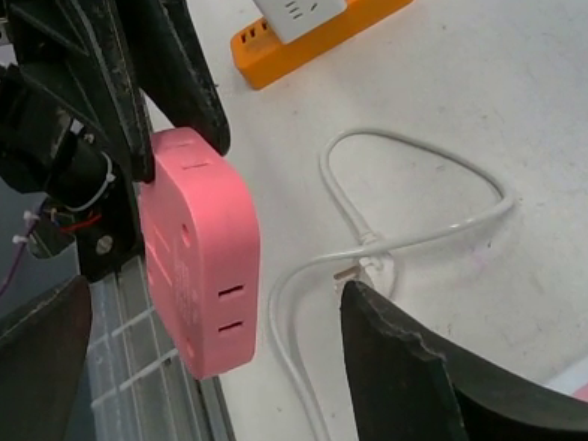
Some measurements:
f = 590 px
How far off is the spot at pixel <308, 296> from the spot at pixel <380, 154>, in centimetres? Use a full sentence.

The real-world distance between the spot at pixel <380, 154> and the spot at pixel <308, 296> is approximately 11.6 centimetres.

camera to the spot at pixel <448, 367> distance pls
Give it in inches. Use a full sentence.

From the lens, the spot at pixel <448, 367> is about 3.6 inches away.

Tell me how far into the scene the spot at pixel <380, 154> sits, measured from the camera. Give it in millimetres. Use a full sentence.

The distance from the camera to the spot at pixel <380, 154> is 434 millimetres.

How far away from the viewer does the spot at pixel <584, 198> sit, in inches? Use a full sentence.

The z-distance from the camera to the spot at pixel <584, 198> is 13.8 inches.

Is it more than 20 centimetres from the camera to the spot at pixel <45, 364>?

no

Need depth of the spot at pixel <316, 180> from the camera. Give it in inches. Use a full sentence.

From the viewpoint of this photo, the spot at pixel <316, 180> is 17.8 inches away.

